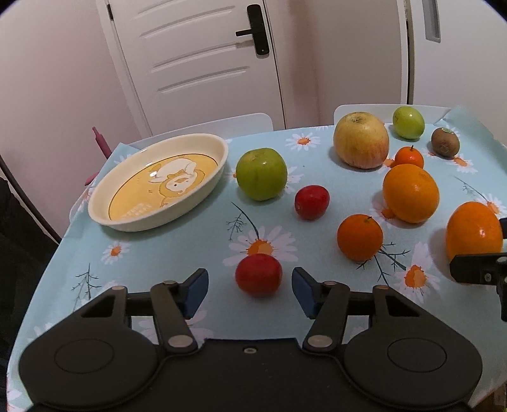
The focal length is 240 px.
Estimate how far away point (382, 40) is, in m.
0.35
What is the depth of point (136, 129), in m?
1.19
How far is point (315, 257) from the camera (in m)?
0.19
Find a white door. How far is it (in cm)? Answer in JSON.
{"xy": [196, 57], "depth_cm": 96.0}
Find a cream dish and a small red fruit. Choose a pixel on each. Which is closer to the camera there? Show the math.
Cream dish: pixel (105, 190), depth: about 29.9 cm
Small red fruit: pixel (258, 274), depth: about 15.7 cm
Comparison: 15.7 < 29.9
Answer: small red fruit
